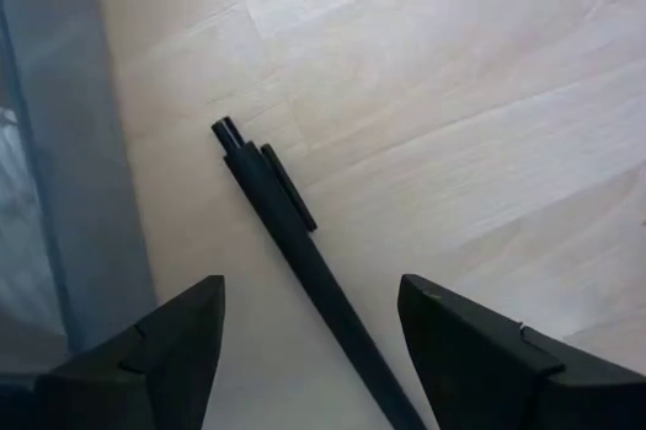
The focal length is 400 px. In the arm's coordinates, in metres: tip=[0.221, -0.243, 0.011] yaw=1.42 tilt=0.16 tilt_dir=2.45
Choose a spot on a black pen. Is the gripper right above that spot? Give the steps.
Black pen: at (300, 257)
Spot straight below the gripper: (292, 265)
Offset right in the picture: about 0.003 m
Offset up in the picture: about 0.002 m
Picture right, in the arm's axes = (cos(yaw), sin(yaw)) = (cos(1.42), sin(1.42)) = (0.150, 0.989)
Picture up, in the arm's axes = (-sin(yaw), cos(yaw)) = (-0.989, 0.150)
Move = offset right * picture right + offset up * picture up = 0.003 * (0.150, 0.989) + 0.002 * (-0.989, 0.150) = (-0.002, 0.003) m
Target = tip + move = (0.221, -0.243) + (-0.002, 0.003) = (0.219, -0.240) m
Length of the move = sqrt((-0.002)^2 + 0.003^2) = 0.004 m
Lined up (within 0.02 m)? 0.004 < 0.02, so yes
